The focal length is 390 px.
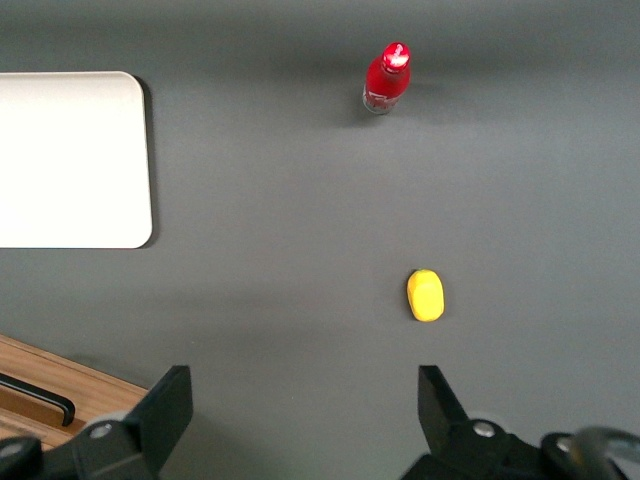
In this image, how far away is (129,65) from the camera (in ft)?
1.879

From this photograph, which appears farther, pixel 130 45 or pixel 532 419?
pixel 532 419

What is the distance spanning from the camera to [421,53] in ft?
1.815

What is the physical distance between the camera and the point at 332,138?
576mm

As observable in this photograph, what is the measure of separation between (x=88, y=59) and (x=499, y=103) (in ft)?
2.018

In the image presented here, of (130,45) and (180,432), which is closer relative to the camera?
(180,432)

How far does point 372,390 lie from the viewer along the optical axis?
2.073 feet

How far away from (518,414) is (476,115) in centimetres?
48.4

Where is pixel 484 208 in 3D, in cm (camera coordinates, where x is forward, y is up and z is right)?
(58.2, 4.8, 24.2)

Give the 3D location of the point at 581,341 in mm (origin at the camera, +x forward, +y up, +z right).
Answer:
(606, -161, 408)

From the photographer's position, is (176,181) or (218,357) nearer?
(176,181)

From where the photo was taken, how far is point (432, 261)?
23.50 inches

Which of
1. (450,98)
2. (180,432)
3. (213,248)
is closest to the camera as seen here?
(180,432)

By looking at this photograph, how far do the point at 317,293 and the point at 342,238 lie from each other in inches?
3.80

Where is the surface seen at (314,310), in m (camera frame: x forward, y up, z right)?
(0.616, -0.112, -0.016)

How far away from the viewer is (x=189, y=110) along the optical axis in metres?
0.579

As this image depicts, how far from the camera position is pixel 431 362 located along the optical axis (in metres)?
0.621

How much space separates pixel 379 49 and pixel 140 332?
58.2 centimetres

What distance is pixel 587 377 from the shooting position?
2.015 ft

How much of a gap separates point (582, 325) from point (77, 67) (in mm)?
875

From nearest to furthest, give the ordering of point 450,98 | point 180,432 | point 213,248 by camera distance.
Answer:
point 180,432 → point 450,98 → point 213,248

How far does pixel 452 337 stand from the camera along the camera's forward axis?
0.613 metres

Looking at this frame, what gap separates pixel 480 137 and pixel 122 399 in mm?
684
